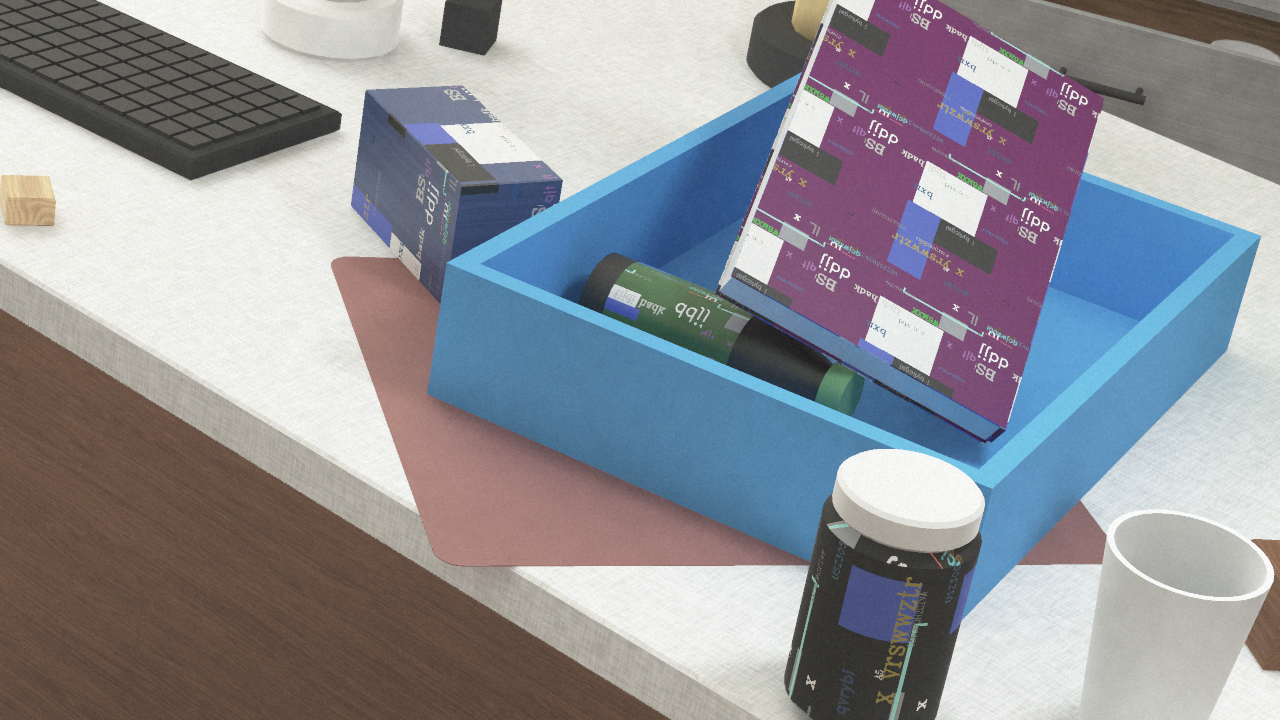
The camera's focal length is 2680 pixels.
what is distance of the surface at 395,16 to the camera
Tell me briefly.
It's about 175 cm away.
Checking: how far is the book near 916,206 from my camera right now? Tell me briefly.
Estimated at 141 cm.
Determine whether the surface at 654,287 is positioned at a distance of less than 64 cm from the camera. Reply YES or NO.
NO
The bottle near 716,330 is how far from the box near 443,176? Tell me briefly.
Around 18 cm.
Checking: how far is the surface at 414,501 from my camera right now? Tell me briefly.
About 127 cm.
